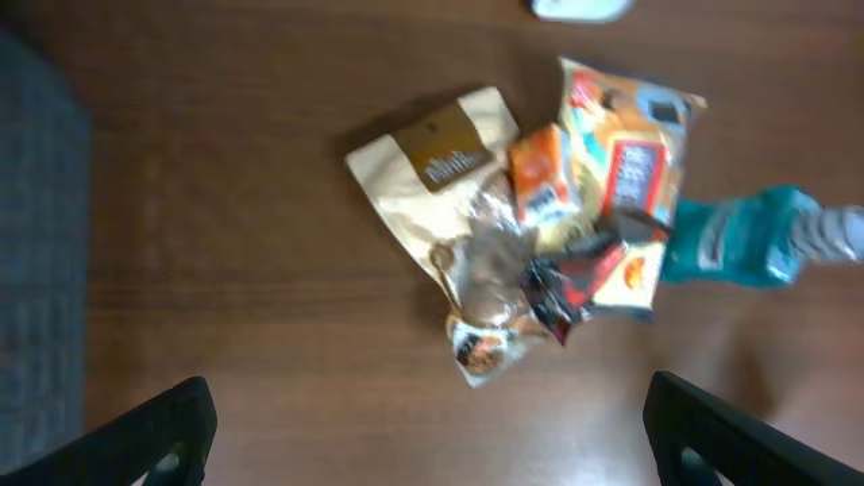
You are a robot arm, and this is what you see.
Suppose you trimmed away the right half of the picture. Would most of the orange snack bag seen at (628, 161) remain? No
If the photo were rotated a quarter turn counterclockwise, would the orange snack bag seen at (628, 161) end up nearer the top or bottom? Top
